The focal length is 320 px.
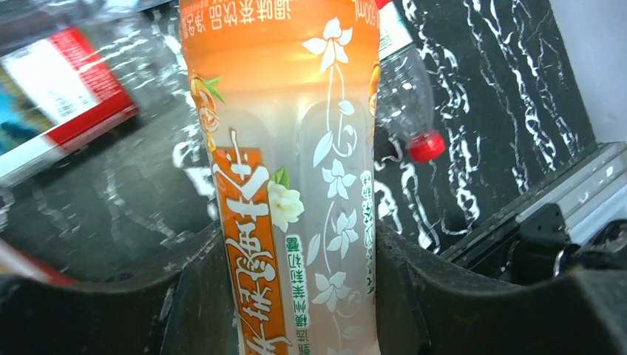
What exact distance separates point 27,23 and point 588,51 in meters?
0.653

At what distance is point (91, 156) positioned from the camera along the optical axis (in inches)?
9.28

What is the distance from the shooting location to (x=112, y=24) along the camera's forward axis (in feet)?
0.803

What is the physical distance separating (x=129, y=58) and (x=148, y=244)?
146 millimetres

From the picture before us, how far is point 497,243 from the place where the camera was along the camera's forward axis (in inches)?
15.04

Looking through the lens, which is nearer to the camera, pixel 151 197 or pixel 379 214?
pixel 151 197

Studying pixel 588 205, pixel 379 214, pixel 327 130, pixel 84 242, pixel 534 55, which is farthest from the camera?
pixel 588 205

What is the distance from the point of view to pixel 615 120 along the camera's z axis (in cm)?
48.3

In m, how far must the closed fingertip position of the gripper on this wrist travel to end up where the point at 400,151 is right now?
0.220

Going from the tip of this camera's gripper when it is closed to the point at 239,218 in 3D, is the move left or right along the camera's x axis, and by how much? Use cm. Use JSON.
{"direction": "left", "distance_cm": 1.8}

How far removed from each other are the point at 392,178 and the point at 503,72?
0.221m

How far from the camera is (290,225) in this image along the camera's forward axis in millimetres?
91

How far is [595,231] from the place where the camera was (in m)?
0.453

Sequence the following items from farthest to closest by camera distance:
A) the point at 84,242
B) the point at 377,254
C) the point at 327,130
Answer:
the point at 84,242 → the point at 377,254 → the point at 327,130

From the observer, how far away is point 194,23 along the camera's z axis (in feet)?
0.275

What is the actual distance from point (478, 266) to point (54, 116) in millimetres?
412

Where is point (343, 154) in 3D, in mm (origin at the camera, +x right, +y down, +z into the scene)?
(10, -7, 90)

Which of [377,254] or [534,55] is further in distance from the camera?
[534,55]

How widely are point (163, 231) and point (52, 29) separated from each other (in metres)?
0.167

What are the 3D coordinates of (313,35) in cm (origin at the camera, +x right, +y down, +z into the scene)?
(0.2, -3.6, 7.9)

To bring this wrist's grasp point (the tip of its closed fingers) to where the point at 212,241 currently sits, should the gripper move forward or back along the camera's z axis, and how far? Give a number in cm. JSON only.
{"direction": "back", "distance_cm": 4.4}

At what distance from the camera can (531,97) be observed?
0.420m

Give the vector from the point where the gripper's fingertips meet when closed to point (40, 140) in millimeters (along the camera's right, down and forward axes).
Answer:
(-152, -42, 32)

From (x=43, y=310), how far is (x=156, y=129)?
0.237 metres

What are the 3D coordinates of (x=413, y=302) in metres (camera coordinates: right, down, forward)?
(0.024, 0.028, 0.073)

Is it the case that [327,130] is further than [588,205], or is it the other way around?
[588,205]

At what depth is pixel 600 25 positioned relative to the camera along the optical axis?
1.443ft
